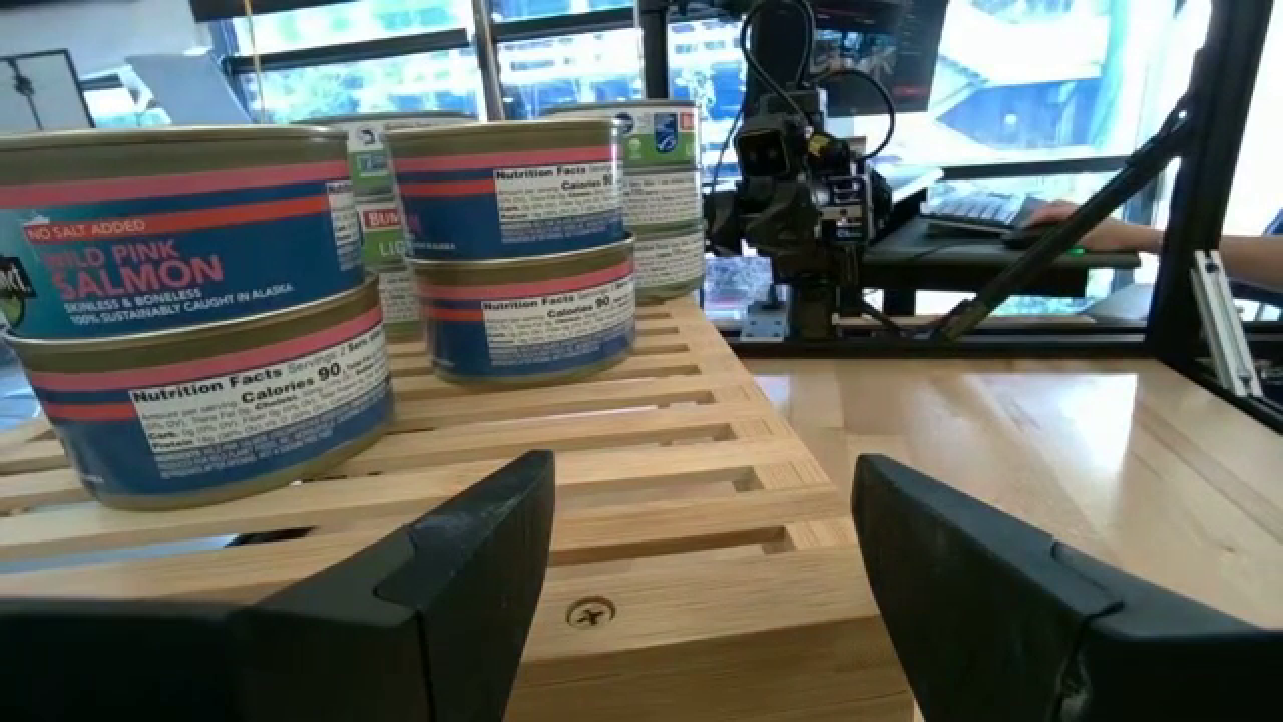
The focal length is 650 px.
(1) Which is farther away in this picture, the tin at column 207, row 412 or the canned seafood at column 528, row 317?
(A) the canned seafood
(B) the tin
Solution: (A)
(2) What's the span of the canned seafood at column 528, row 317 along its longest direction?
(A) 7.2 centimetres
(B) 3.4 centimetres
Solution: (A)
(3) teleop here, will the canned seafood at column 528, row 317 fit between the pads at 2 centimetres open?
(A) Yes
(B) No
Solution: (B)
